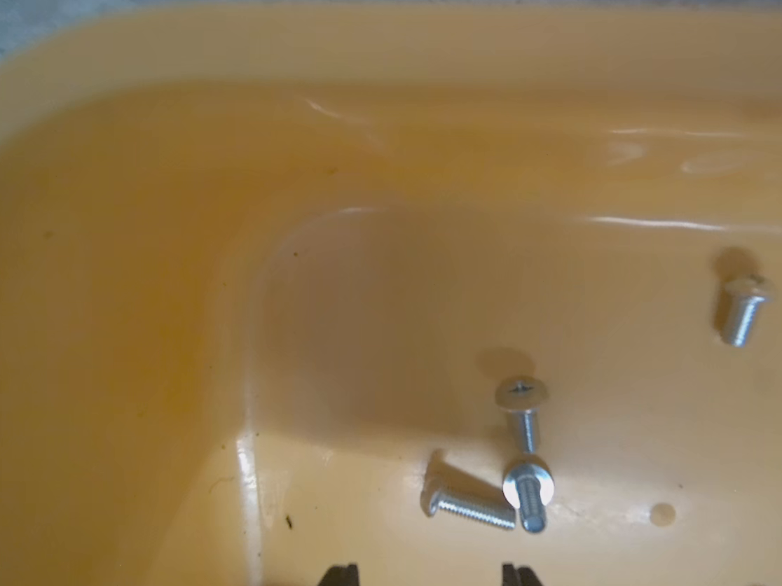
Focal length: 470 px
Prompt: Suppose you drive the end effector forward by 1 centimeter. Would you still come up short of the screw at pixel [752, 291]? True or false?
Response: True

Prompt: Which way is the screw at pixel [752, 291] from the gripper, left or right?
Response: Right

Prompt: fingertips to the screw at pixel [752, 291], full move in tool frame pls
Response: Right by 0.064 m, up by 0.049 m and forward by 0.024 m

